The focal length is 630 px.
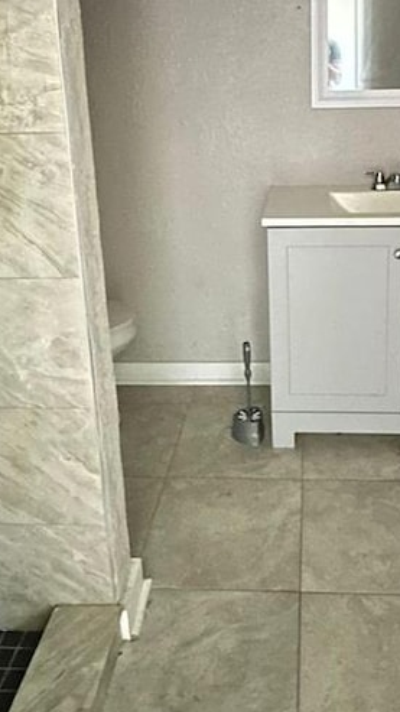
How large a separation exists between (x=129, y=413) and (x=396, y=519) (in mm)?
1137

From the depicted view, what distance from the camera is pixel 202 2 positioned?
7.08 feet

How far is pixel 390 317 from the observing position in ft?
6.79

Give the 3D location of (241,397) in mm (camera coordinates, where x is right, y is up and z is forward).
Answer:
(183, -141, 2737)

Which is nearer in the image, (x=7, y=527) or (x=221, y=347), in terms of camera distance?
(x=7, y=527)

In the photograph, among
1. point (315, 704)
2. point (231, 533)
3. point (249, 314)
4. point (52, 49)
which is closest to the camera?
point (52, 49)

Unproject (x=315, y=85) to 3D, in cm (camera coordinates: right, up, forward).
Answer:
(44, 103, 222)

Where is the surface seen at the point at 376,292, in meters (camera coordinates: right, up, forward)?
(0.58, 0.22, 2.04)

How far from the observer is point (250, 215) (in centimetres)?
251

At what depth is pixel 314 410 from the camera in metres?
2.28

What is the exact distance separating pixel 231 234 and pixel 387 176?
0.67 m

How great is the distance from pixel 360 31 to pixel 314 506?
1660 mm

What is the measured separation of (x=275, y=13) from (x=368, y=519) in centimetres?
176

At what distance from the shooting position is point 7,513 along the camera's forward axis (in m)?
1.65

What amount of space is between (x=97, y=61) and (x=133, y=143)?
35 cm

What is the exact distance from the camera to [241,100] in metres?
2.30

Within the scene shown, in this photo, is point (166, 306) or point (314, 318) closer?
point (314, 318)

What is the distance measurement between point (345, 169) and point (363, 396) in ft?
2.85

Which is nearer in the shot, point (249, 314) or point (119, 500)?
point (119, 500)

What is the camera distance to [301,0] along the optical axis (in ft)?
6.88

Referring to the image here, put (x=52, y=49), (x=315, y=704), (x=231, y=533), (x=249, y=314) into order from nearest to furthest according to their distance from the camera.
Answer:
(x=52, y=49) → (x=315, y=704) → (x=231, y=533) → (x=249, y=314)

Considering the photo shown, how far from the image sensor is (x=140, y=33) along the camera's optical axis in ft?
7.38

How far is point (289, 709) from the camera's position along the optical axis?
1.58 m
